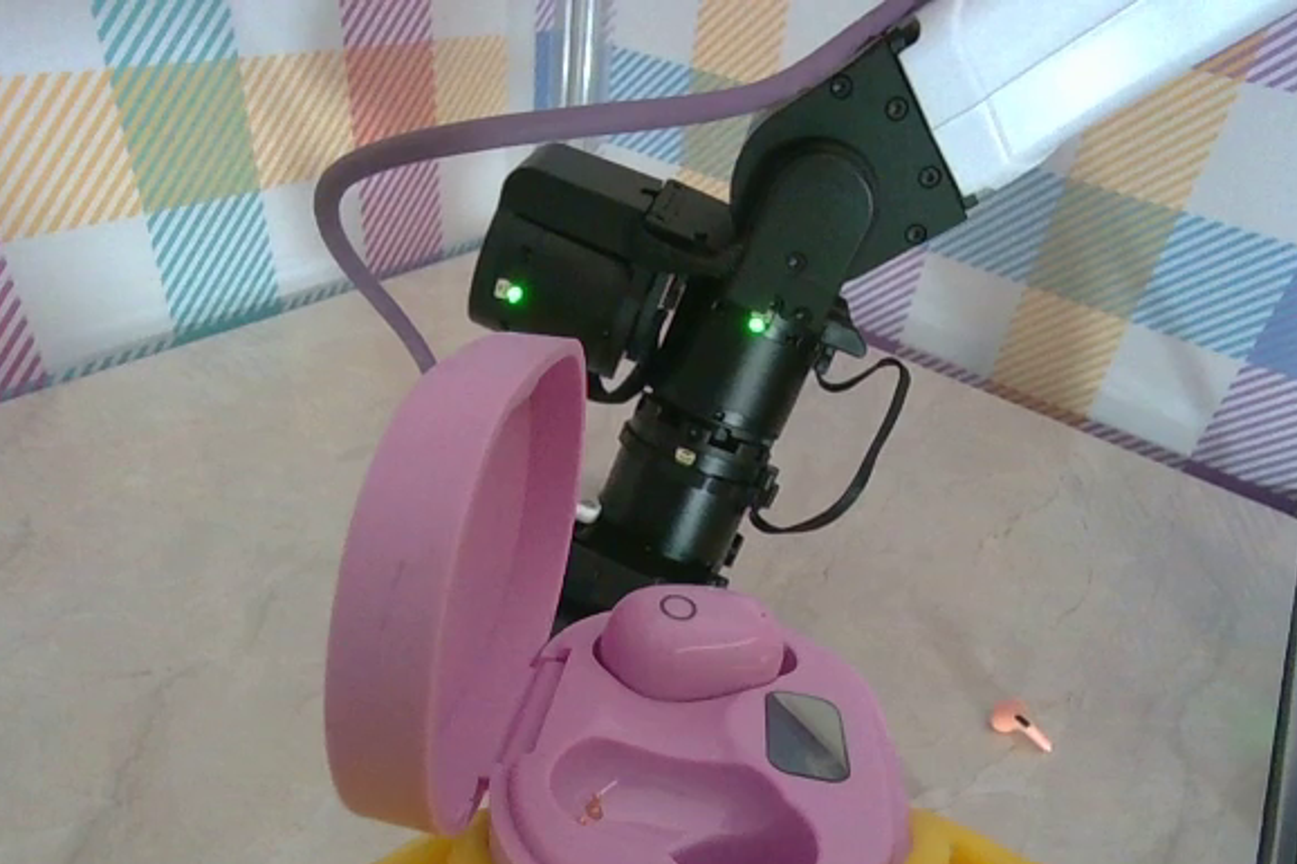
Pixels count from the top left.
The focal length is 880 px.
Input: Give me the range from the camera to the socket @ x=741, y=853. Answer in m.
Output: 0.081
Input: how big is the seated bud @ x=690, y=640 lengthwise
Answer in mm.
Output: 21
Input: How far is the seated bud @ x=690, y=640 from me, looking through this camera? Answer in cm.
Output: 9.5
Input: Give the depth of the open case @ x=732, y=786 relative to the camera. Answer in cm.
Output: 8.4
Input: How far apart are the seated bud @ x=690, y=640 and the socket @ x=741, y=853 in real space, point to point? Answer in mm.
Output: 23
